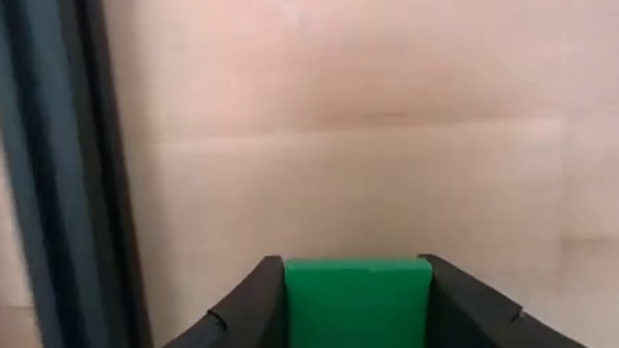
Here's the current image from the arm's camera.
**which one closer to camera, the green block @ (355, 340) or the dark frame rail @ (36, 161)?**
The green block

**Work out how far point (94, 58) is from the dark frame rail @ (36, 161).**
Roughly 2.9 centimetres

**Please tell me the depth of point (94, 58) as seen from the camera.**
Roughly 11.2 centimetres

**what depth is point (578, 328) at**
Roughly 11.6 centimetres

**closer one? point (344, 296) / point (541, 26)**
Point (344, 296)

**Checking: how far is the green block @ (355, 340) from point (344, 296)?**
Roughly 1.0 centimetres

